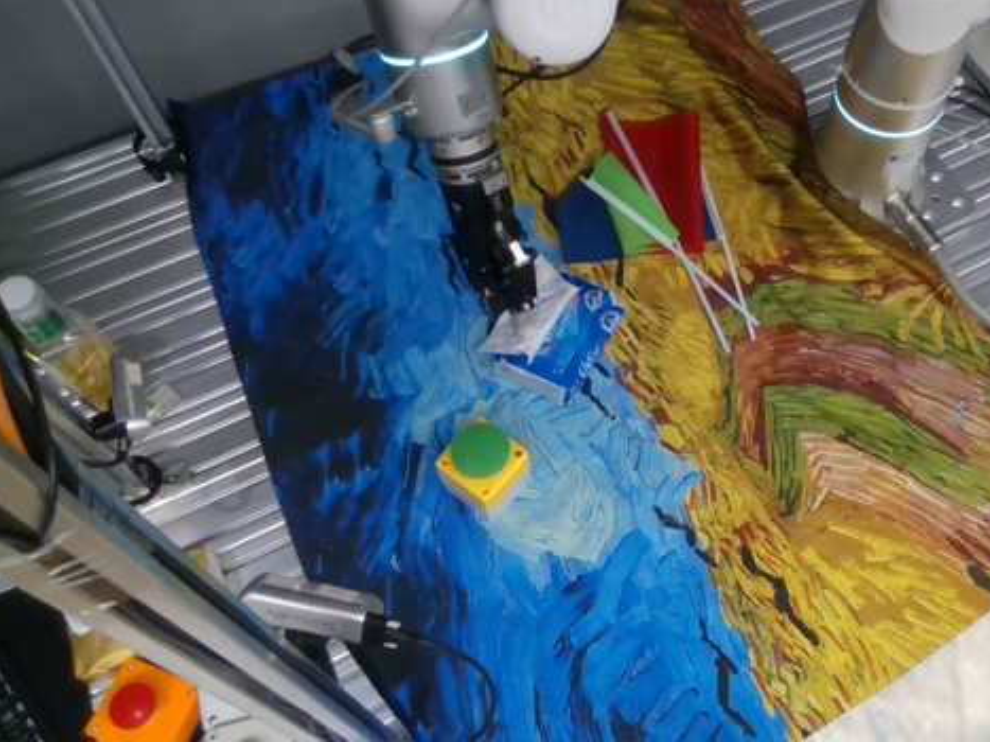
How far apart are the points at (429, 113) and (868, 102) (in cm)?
47.0
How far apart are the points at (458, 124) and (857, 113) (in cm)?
44.6
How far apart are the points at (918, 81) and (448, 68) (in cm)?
48.0
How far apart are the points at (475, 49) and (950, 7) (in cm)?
44.5
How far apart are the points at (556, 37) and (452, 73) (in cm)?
15.1
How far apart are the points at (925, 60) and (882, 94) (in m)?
0.062
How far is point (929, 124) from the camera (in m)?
1.080
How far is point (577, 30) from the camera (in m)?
0.769
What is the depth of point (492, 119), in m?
0.926
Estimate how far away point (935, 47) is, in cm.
96.8
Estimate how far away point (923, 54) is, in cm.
97.6
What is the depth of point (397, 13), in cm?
84.3
